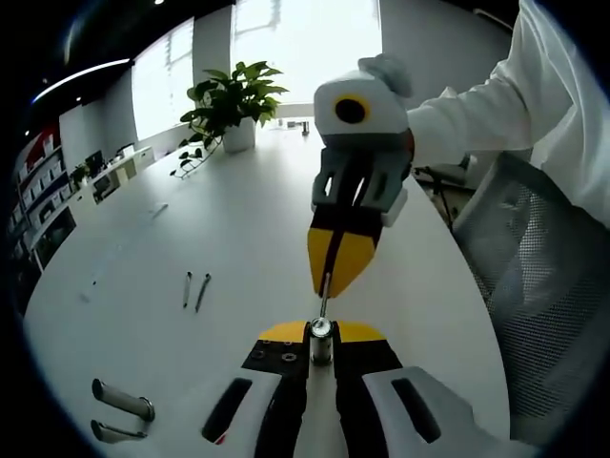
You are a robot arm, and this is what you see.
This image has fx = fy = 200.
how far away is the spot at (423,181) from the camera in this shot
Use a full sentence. The spot at (423,181) is at a depth of 1.886 metres.
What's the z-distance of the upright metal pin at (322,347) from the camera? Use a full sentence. The distance between the camera and the upright metal pin at (322,347) comes out to 0.116 metres.
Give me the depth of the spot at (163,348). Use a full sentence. The distance between the camera and the spot at (163,348) comes out to 0.132 metres.
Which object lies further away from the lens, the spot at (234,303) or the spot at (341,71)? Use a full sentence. Ranking the spot at (234,303) and the spot at (341,71) by depth, the farther comes out as the spot at (341,71).
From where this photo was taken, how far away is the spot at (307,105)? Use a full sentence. The distance between the lens and the spot at (307,105) is 1.907 metres.
